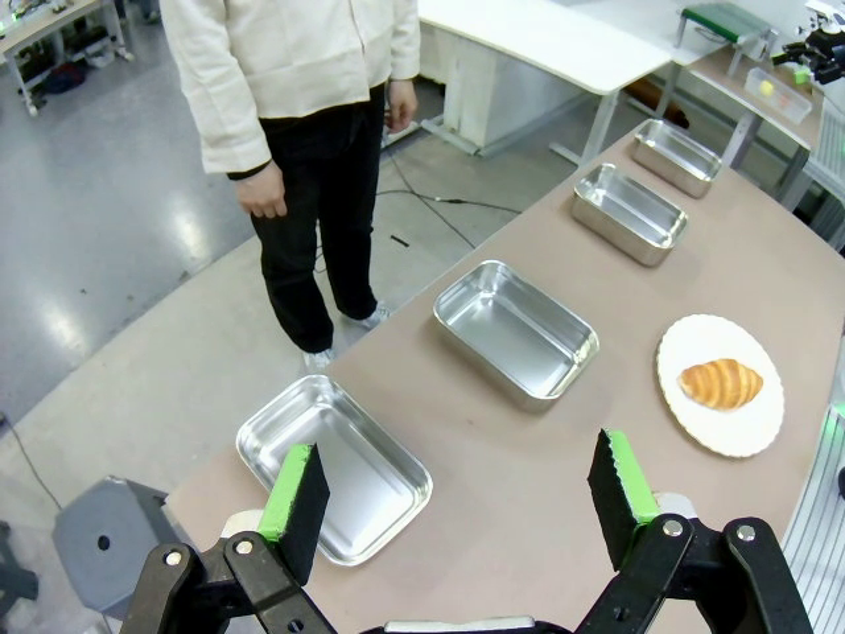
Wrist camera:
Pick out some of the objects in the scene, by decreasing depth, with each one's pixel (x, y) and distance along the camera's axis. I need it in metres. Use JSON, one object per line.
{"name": "clear plastic container", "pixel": [761, 85], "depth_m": 1.301}
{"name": "green step stool", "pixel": [741, 28], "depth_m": 1.225}
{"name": "white desk", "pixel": [592, 54], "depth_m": 1.179}
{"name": "silver metal tray", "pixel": [662, 147], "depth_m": 0.878}
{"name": "gray plastic stool", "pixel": [103, 540], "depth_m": 0.795}
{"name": "silver metal tray", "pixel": [618, 208], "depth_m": 0.761}
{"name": "white plate", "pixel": [696, 338], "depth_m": 0.611}
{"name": "silver metal tray", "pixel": [520, 337], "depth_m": 0.596}
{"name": "croissant", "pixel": [718, 383], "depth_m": 0.540}
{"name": "silver metal tray", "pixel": [376, 486], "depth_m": 0.486}
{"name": "white desk", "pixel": [508, 525], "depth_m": 0.474}

